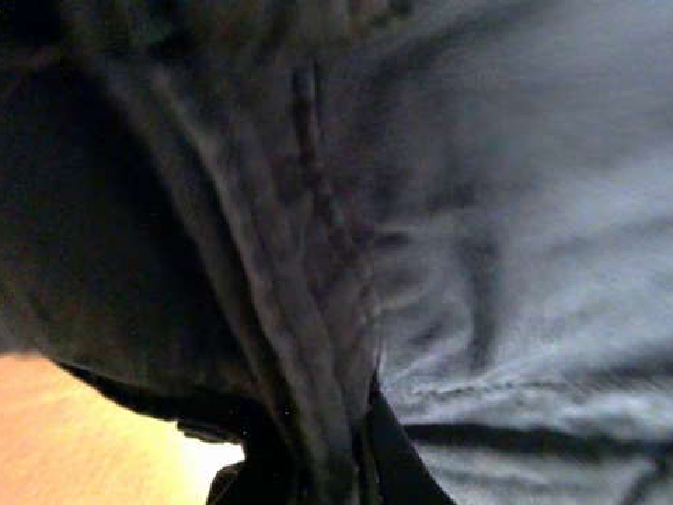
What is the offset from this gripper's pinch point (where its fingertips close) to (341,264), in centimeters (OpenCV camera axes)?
(0.3, -3.1, 2.5)

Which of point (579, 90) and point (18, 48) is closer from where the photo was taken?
point (18, 48)

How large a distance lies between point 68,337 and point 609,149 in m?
0.147

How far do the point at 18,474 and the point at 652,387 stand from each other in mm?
196

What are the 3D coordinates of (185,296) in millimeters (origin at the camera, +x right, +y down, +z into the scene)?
(-36, 11, 109)

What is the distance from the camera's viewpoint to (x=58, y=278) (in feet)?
0.333

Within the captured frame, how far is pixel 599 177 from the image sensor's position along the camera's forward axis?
0.419ft

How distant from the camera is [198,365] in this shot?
0.113 meters

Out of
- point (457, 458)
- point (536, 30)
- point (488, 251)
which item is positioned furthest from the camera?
point (457, 458)

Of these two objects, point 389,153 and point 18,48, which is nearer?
point 18,48

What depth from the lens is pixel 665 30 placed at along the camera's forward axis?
0.115 metres

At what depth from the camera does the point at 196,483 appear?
12.5 centimetres

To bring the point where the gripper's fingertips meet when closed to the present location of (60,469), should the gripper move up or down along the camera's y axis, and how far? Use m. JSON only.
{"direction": "down", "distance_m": 0.020}

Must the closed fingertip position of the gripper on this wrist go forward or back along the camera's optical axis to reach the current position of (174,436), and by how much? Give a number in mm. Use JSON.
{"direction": "forward", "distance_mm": 23}

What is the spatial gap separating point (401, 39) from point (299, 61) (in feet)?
0.082

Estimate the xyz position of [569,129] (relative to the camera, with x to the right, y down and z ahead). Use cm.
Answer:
(6.2, -3.3, 12.1)

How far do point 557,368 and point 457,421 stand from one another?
0.123 feet

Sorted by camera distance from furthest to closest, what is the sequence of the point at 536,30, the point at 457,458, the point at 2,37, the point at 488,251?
1. the point at 457,458
2. the point at 488,251
3. the point at 536,30
4. the point at 2,37

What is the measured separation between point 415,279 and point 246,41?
0.074m

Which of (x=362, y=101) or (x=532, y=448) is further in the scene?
(x=532, y=448)

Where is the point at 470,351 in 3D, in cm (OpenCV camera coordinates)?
(4.1, 3.0, 13.8)

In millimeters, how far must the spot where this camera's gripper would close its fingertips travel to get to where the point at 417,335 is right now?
45

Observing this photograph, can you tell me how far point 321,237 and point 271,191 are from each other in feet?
0.058

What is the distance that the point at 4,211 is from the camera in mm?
95

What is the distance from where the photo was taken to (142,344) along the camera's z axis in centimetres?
10.9

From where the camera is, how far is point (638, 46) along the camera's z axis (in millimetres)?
115

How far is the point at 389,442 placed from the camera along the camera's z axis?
6.9cm
